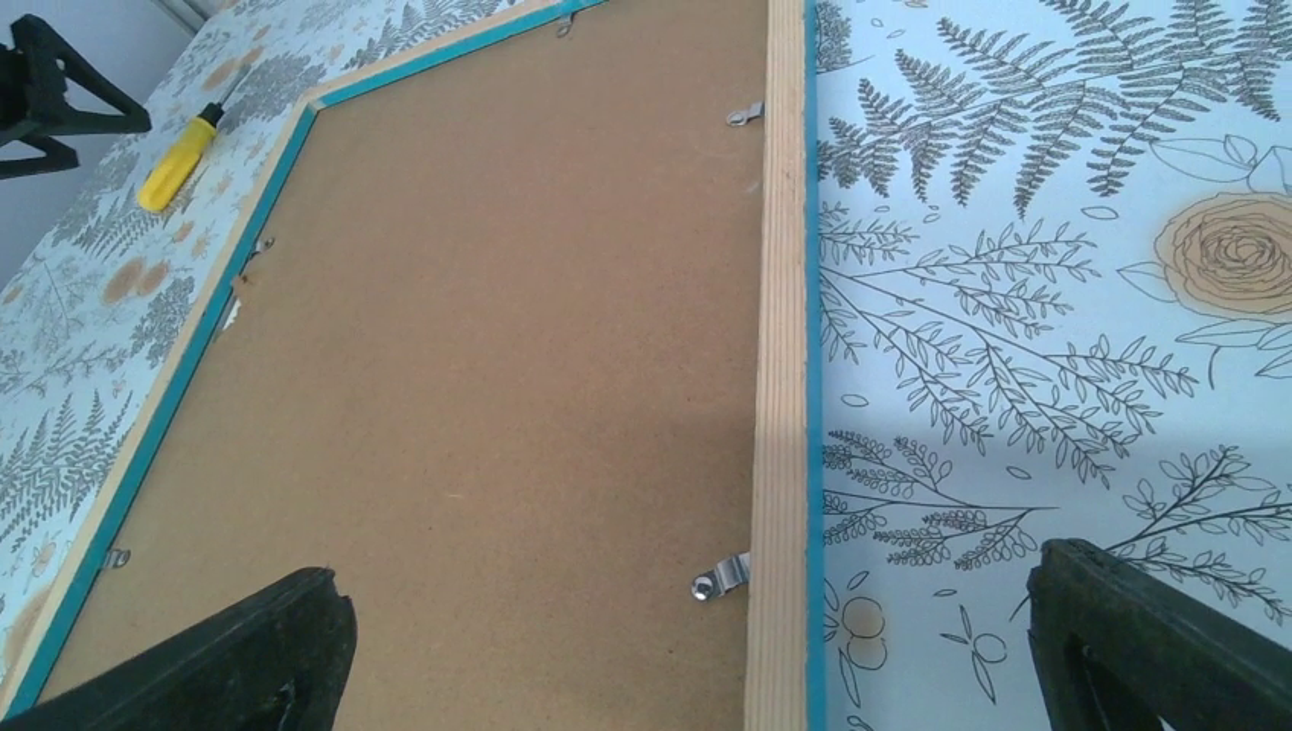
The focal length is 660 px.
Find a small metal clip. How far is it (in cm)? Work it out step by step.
Position in the image: (715, 582)
Edges: (692, 594), (748, 564)
Size in the image = √((748 − 692)² + (594 − 564)²) = 64 px
Actual size ≈ 1.8 cm
Distance from the camera = focal length × actual size ÷ size in the image = 660 × 1.8 ÷ 64 = 18.6 cm
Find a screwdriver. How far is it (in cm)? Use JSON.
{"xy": [172, 171], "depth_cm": 49.2}
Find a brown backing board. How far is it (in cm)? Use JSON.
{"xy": [463, 427], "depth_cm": 24.6}
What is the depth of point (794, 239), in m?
0.208
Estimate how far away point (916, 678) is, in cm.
15.5
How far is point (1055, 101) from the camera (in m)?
0.213
